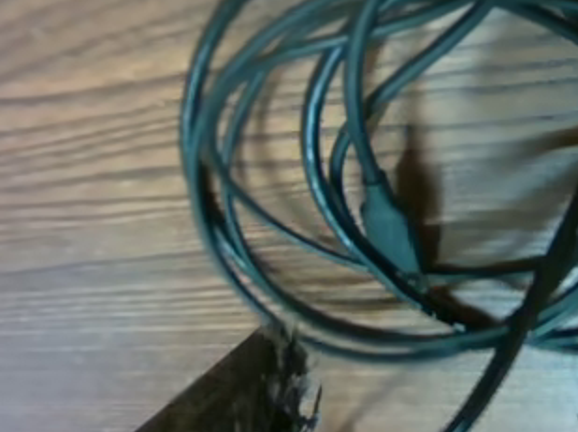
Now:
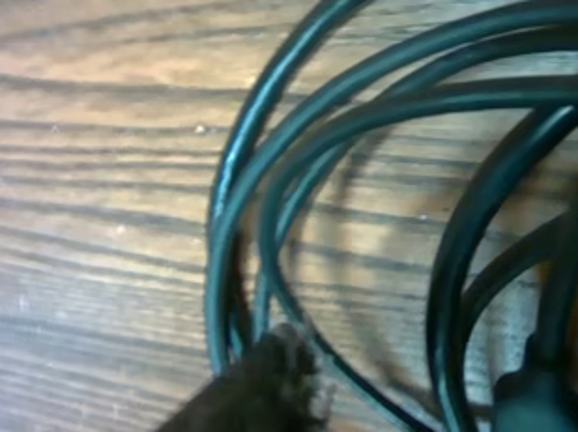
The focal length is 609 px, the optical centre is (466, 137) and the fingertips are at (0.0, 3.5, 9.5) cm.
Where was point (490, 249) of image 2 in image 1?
[332, 138]
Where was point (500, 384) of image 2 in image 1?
[361, 207]
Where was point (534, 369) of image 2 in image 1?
[367, 188]
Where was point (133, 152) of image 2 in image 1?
[121, 129]
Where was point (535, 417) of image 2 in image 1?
[380, 216]
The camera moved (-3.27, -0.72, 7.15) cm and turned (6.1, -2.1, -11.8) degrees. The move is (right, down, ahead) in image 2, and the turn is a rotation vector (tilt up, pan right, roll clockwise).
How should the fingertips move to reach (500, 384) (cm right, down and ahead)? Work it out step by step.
Match in image 1: (361, 207)
Lens distortion: small
Without the rotation = (361, 207) rotated by (-6.1, 2.1, 11.8) degrees = (363, 252)
Shift in x = 363 - 500 = -137 px
Pixels from centre = 363 - 466 = -103 px
Depth = (focal length * move right - pixels from centre * move ahead) / shift = (609 * (-3.27) - (-103) * 7.15) / (-137) = (-1991.43 - (-736.45)) / (-137) = -1254.98 / (-137) = 9.2 cm
Right of the camera = (x - centre x) * depth / focal length = (500 - 466) * 9.2 / 609 = 0.5 cm
Down from the camera = (y - centre y) * depth / focal length = (384 - 137) * 9.2 / 609 = 3.7 cm
Offset = (right, down, depth) - fingertips = (0.5, 3.7, 9.2) - (0.0, 3.5, 9.5) = (0.5, 0.2, -0.3) cm
If I closed now, would that point be between the fingertips? yes
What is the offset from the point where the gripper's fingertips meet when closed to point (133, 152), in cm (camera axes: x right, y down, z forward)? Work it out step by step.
Match in image 1: (121, 129)
Lens distortion: small
Without the rotation = (121, 129) rotated by (-6.1, 2.1, 11.8) degrees = (152, 126)
Shift in y = 126 - 152 = -26 px
Pixels from centre = 126 - 137 = -11 px
Depth = (focal length * move down - pixels from centre * move ahead) / shift = (609 * (-0.72) - (-11) * 7.15) / (-26) = (-438.48 - (-78.65)) / (-26) = -359.83 / (-26) = 13.8 cm
Right of the camera = (x - centre x) * depth / focal length = (133 - 466) * 13.8 / 609 = -7.5 cm
Down from the camera = (y - centre y) * depth / focal length = (152 - 137) * 13.8 / 609 = 0.3 cm
Offset = (right, down, depth) - fingertips = (-7.5, 0.3, 13.8) - (0.0, 3.5, 9.5) = (-7.5, -3.2, 4.3) cm
If I closed now, would that point be between the fingertips? no
